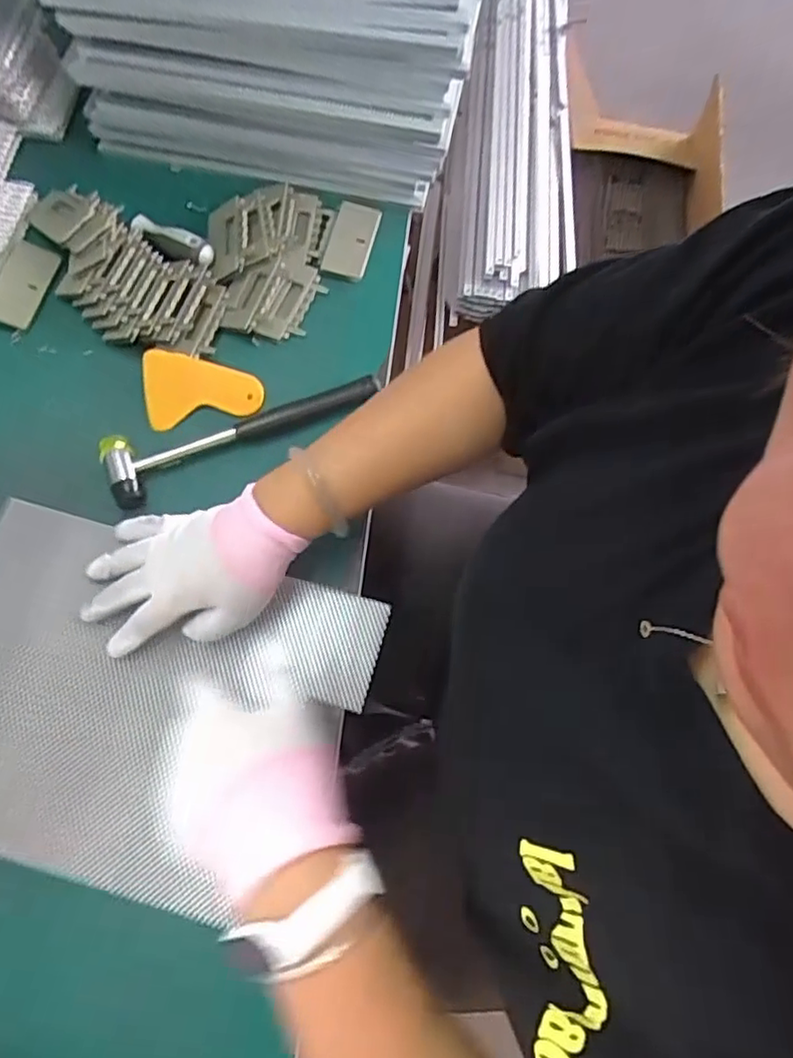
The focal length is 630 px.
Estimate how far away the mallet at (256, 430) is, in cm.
55.8
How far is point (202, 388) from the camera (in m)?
0.565
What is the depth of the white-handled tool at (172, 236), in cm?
60.3
